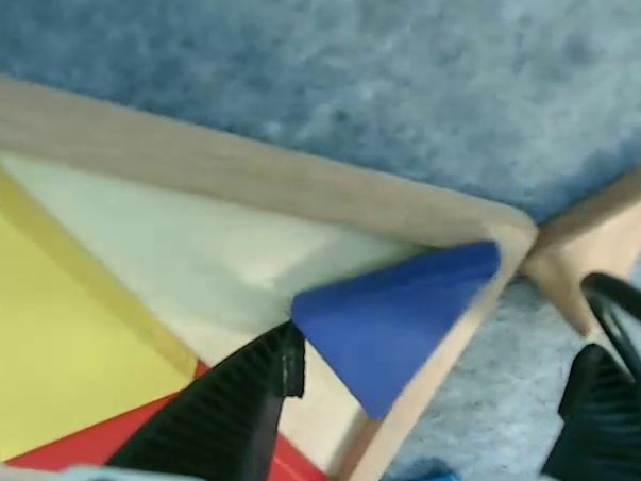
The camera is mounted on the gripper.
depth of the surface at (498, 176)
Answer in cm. 9.8 centimeters
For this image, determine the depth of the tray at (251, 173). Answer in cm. 8.9 centimeters
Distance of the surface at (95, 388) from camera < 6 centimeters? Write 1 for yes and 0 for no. 0
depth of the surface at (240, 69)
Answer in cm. 8.6 centimeters
